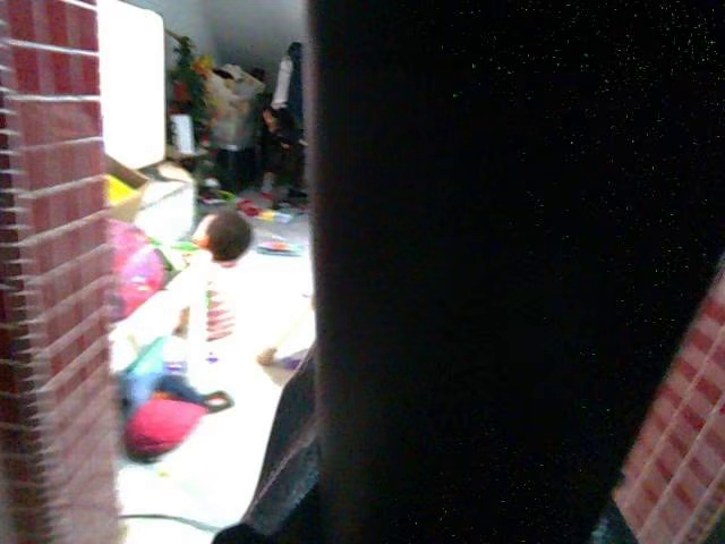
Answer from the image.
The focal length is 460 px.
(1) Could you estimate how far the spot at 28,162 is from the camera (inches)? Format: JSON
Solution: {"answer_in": 18.0}
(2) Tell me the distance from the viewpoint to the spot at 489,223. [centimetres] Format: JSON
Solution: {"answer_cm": 6.0}
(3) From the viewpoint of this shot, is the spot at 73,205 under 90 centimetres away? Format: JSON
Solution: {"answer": true}
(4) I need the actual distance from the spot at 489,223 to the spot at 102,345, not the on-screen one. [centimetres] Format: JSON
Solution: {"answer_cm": 73.8}
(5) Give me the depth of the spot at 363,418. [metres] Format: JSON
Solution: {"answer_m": 0.069}
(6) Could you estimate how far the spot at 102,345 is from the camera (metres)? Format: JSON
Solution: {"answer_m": 0.668}
